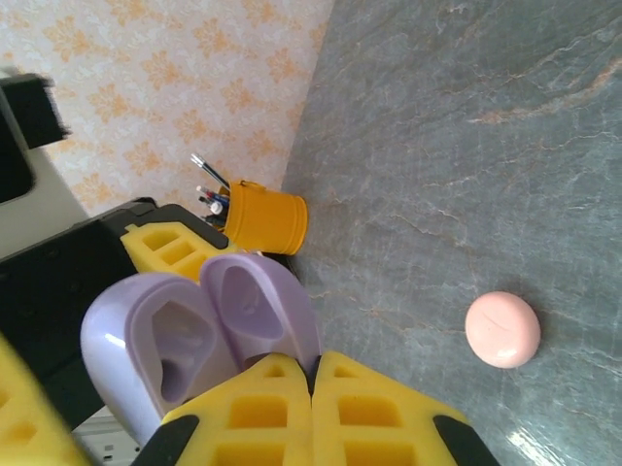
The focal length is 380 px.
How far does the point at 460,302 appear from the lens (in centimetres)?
29.9

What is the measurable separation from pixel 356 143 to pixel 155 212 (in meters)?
0.343

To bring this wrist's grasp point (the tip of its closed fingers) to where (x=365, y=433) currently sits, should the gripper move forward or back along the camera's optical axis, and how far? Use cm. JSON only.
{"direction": "back", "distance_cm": 3.5}

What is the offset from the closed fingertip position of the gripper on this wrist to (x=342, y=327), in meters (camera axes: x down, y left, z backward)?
(0.076, -0.031, -0.340)

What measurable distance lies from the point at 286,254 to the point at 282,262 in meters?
0.014

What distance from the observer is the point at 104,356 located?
74mm

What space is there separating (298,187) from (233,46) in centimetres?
26.2

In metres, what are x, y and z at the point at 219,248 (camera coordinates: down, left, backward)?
(0.007, 0.035, -0.137)

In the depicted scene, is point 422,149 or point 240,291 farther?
point 422,149

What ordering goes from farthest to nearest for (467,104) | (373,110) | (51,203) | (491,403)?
(373,110) → (467,104) → (491,403) → (51,203)

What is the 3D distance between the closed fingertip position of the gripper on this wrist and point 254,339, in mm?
19

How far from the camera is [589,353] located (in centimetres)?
21.6

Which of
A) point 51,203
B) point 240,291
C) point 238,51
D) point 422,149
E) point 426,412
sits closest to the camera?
point 426,412

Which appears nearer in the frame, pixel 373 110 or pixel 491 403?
pixel 491 403

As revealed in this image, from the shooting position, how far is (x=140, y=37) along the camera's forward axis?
0.565 meters

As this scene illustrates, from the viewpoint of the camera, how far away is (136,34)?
0.562 metres

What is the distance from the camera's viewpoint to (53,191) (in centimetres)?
15.0

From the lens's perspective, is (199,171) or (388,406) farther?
(199,171)

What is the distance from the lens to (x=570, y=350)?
0.224m

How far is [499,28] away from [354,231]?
23.9 centimetres

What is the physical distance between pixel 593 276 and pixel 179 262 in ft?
0.751

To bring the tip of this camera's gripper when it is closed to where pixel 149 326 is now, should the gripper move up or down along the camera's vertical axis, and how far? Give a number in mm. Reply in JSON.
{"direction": "up", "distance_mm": 17}

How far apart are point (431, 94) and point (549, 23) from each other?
0.368 feet

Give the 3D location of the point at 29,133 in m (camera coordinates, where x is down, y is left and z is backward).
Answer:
(-0.034, 0.100, -0.132)

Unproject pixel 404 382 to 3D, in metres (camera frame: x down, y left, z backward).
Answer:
(0.137, -0.080, -0.337)

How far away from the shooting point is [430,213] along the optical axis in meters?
0.342

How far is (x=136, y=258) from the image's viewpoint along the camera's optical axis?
13.2 cm
